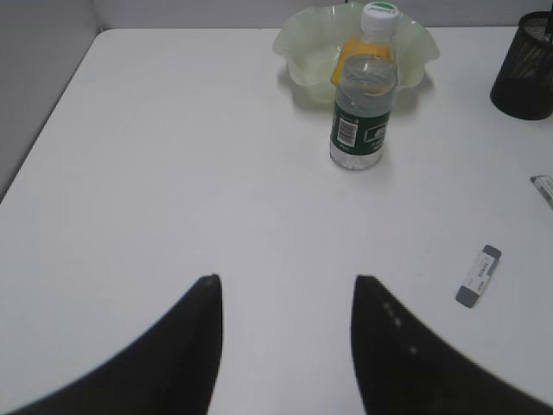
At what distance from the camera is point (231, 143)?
0.51m

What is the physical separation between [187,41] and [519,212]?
511 millimetres

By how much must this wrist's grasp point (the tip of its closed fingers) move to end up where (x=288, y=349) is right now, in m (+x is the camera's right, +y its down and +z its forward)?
(0.007, 0.091, 0.224)

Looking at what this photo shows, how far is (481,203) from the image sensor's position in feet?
1.44

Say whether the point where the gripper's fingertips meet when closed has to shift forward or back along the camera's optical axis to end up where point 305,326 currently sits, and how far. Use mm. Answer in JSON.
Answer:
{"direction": "forward", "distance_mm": 237}

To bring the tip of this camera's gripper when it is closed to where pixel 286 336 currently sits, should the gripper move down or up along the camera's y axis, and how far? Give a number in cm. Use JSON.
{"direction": "down", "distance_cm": 8.3}

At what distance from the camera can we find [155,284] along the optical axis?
38.3 centimetres

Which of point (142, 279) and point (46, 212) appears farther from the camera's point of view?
point (46, 212)

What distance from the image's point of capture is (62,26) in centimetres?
57.4

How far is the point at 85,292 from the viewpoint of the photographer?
1.246 feet

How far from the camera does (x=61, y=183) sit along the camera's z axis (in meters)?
0.47

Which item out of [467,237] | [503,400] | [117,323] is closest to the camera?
[503,400]

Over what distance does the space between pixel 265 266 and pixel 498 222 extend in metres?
0.23

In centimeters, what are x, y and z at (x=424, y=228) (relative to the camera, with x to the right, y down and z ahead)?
(14.6, 3.6, 42.0)

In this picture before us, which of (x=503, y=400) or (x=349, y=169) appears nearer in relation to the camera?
(x=503, y=400)

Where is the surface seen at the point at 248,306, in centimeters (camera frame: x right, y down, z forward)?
(-2.4, 9.9, 36.9)

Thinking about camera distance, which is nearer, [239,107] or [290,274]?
[290,274]

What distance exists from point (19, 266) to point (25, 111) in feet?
0.65

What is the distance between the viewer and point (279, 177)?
469 millimetres

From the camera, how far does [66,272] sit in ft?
1.29

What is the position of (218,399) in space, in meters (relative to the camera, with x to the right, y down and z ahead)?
(-0.044, 0.155, 0.320)

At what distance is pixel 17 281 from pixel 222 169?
222mm

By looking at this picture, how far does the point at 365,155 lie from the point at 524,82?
0.720 feet

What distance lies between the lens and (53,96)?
553mm

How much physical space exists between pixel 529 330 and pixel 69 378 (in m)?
0.37

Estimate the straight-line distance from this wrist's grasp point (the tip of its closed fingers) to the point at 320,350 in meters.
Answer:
0.24

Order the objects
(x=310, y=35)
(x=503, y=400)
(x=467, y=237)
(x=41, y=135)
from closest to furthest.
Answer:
(x=503, y=400), (x=467, y=237), (x=41, y=135), (x=310, y=35)
